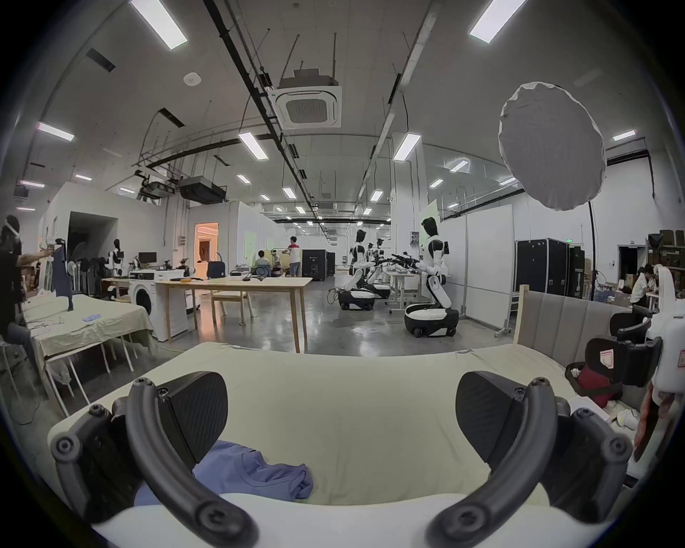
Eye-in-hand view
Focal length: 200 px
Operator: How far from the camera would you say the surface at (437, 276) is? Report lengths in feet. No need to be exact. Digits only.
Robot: 8
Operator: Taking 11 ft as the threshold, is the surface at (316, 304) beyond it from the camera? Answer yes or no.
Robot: Yes
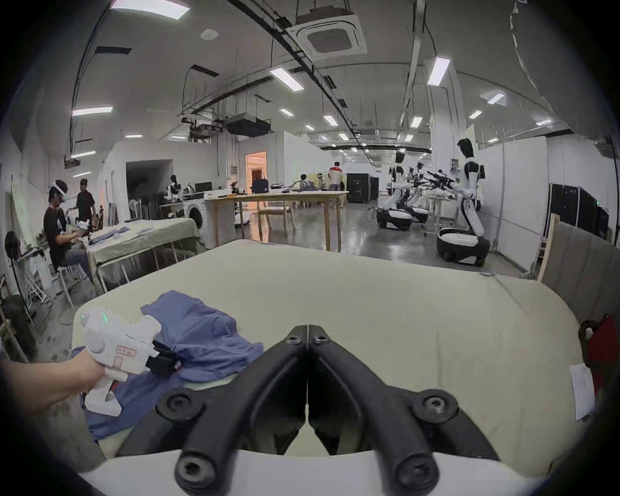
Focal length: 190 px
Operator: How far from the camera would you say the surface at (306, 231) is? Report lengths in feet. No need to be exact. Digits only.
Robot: 12
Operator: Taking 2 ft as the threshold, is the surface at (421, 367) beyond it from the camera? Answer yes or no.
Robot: No
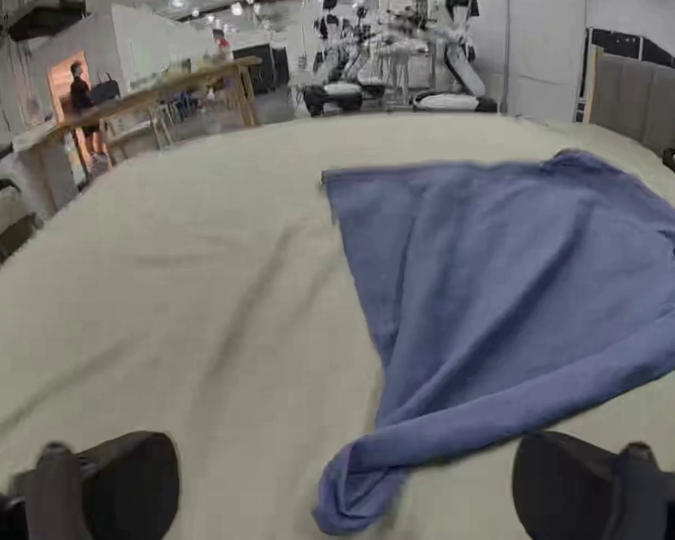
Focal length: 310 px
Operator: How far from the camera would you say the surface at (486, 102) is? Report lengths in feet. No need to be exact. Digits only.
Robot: 7
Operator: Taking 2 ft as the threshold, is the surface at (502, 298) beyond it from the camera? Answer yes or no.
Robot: No
